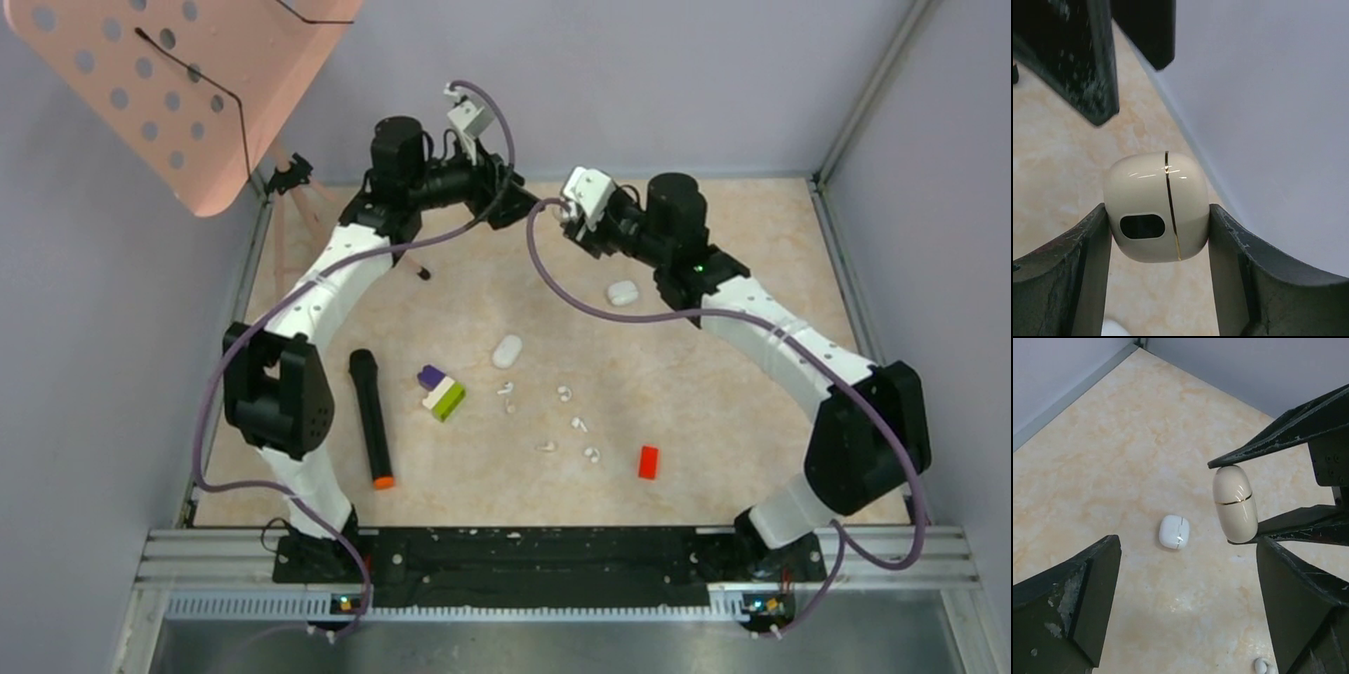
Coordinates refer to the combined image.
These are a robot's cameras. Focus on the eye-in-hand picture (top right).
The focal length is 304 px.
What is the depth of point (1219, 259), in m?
0.11
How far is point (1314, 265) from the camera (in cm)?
50.7
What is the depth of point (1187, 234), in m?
0.13
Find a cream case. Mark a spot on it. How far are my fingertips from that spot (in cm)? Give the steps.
Where the fingertips would meet: at (1161, 211), depth ~ 14.9 cm
Cream case: at (1156, 185), depth ~ 12.0 cm
Forward = object depth - fingertip depth = 12.0 - 14.9 = -2.9 cm
Right of the fingertips ~ -0.1 cm
Down from the fingertips ~ -1.5 cm
Total distance = sqrt(forward**2 + right**2 + down**2) = sqrt((-2.9)**2 + (-0.1)**2 + (-1.5)**2) = 3.3 cm
